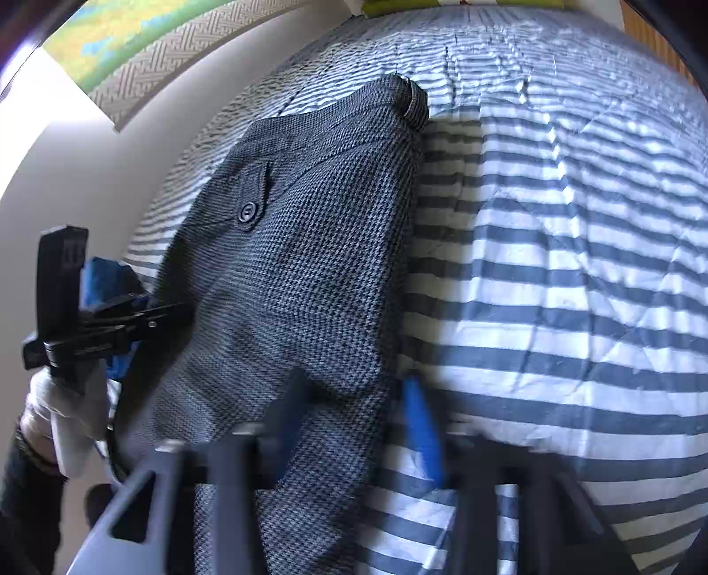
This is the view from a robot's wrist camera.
What is the true 3D distance from pixel (508, 270) to pixel (231, 131)? Answer in inches. A rough figure will do. 22 inches
From where this photo was taken, how far away is pixel (299, 396)? Answer in inches. A rough figure will do. 4 inches
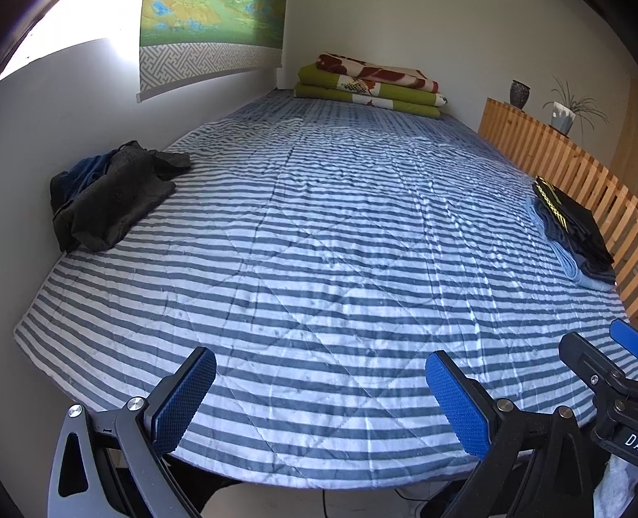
What is the true 3D distance from pixel (219, 435) to pixel (488, 439)? Answer in inches. A rough figure will do. 9 inches
From where this photo was taken, how far away is pixel (477, 191)? Answer in inches. A rough figure will do. 22 inches
